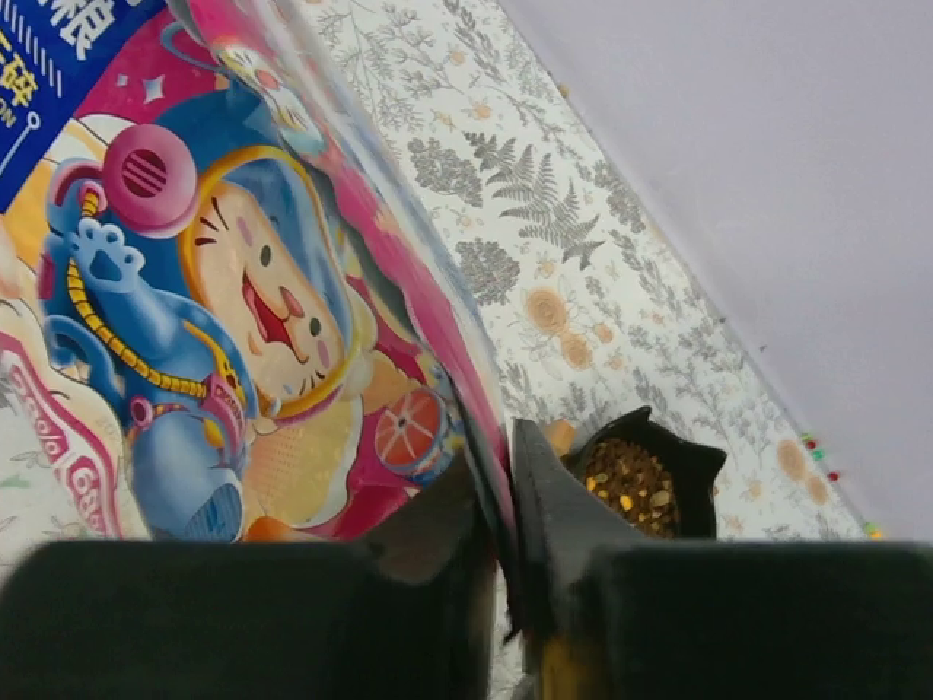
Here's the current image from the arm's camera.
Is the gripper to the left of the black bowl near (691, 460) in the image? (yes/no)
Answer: yes
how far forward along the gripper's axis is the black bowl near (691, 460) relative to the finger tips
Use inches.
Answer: 6.2 in
